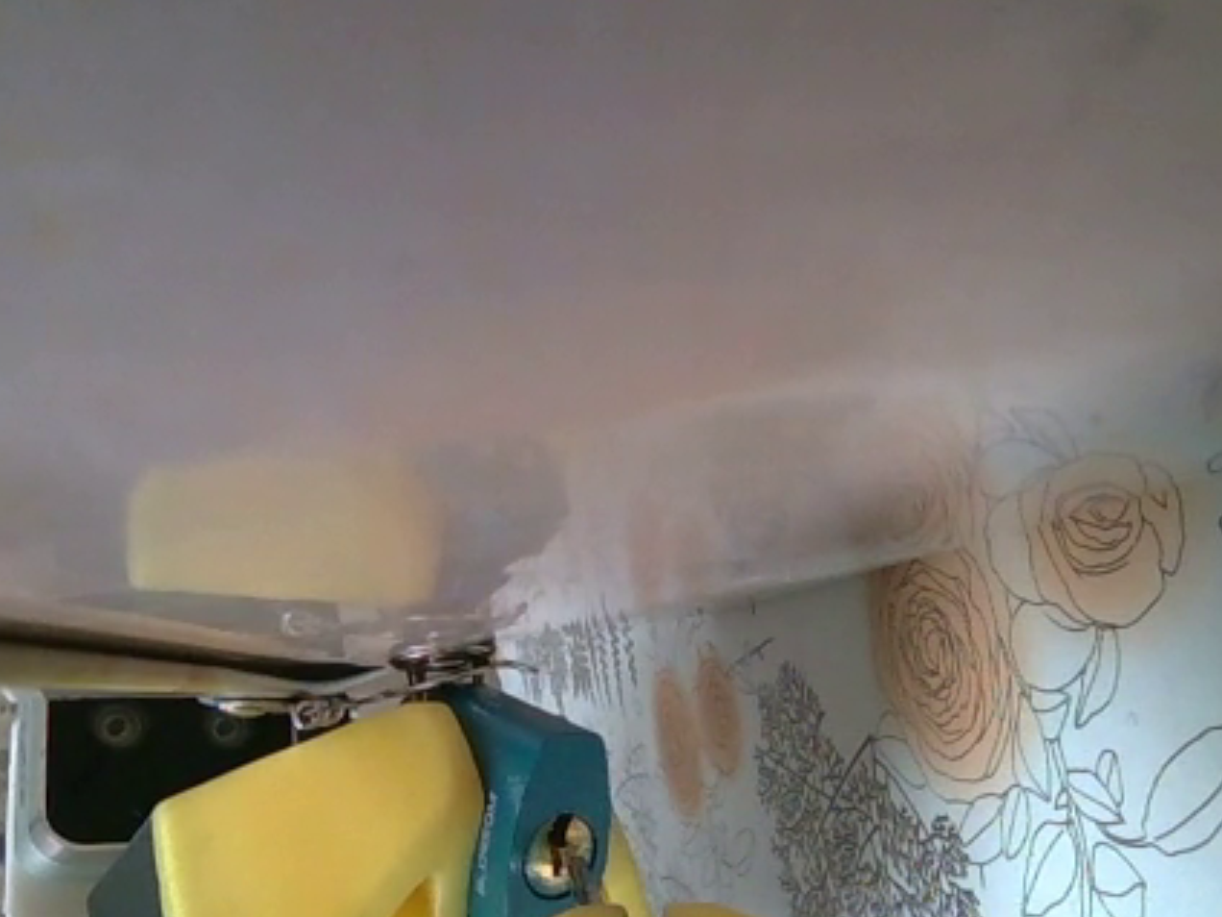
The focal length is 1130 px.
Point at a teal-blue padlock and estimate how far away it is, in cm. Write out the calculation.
Pixel: (543, 765)
Endpoints: (484, 816), (610, 802)
Size in the image = √((610 - 484)² + (816 - 802)²) = 127 px
Real size ≈ 1.3 cm
Distance = focal length · real size / size in the image = 1130 · 1.3 / 127 = 11.6 cm
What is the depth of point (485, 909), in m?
0.11
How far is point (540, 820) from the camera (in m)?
0.11
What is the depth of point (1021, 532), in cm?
13.1
